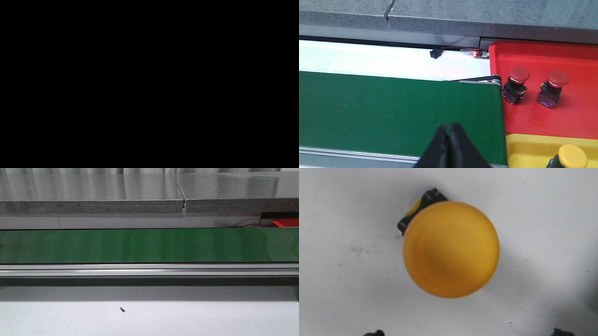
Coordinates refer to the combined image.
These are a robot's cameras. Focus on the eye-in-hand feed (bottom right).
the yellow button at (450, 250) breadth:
3.8 centimeters.
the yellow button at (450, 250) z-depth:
12.4 centimeters.
